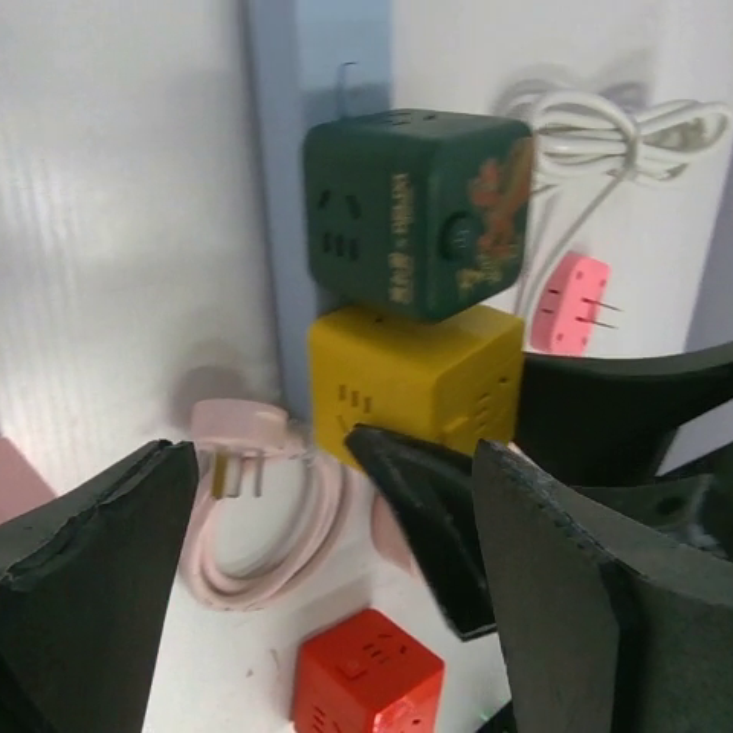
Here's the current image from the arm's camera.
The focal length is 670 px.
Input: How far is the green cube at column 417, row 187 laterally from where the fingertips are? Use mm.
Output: Right by 26 mm.
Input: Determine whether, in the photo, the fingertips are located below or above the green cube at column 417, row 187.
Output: Below.
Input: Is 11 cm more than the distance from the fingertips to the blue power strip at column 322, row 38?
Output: No.
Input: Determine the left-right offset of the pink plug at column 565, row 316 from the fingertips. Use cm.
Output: Right by 14.6 cm.
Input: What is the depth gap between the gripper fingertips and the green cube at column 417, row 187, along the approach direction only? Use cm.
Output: 8.1 cm.
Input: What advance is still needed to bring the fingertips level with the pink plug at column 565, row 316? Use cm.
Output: 20.5 cm.
